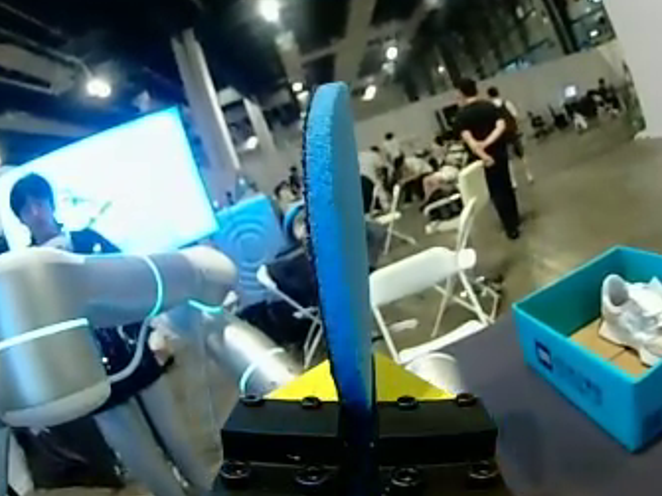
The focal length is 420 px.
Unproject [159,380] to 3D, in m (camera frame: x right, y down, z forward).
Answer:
(-0.713, 0.559, 1.563)

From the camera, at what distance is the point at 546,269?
9.381ft

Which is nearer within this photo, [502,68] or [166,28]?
[166,28]

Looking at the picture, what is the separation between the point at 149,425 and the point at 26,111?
483.0cm

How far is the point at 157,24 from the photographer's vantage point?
4.80m

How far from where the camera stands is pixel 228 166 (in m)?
5.53

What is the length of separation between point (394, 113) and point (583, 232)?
3983 mm

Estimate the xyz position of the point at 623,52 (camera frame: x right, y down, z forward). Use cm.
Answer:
(443.6, -287.9, 464.4)

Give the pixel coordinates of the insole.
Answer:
[338,232]

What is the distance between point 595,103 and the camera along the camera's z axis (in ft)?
18.92

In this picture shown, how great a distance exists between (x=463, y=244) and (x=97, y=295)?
2.47 m

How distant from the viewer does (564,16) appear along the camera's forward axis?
17.753 ft

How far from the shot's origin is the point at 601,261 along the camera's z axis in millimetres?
746

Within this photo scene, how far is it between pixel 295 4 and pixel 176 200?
5.23 m

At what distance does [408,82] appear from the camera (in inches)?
254.14

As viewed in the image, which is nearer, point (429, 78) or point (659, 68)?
point (659, 68)

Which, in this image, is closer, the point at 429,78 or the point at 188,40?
the point at 188,40

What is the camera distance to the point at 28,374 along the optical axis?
31.2 cm
